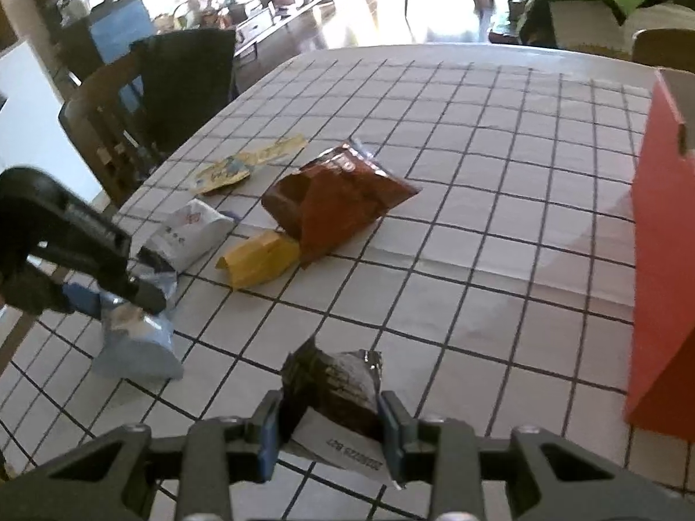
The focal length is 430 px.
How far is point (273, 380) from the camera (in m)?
0.246
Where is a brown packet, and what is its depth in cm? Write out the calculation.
Pixel: (342, 191)
Opposite edges: (284, 230), (380, 165)
Size in pixels = √((380 - 284)² + (230 - 165)²) = 116 px
Physical size ≈ 8.0 cm
Distance from the camera = focal length × physical size / size in pixels = 430 × 8.0 / 116 = 29.7 cm
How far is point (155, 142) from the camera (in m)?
1.039
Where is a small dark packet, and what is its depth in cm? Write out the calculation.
Pixel: (329, 419)
Opposite edges: (282, 405), (377, 410)
Size in pixels = √((377 - 282)² + (410 - 405)²) = 95 px
Physical size ≈ 2.7 cm
Distance from the camera = focal length × physical size / size in pixels = 430 × 2.7 / 95 = 12.2 cm
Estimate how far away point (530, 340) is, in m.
0.223
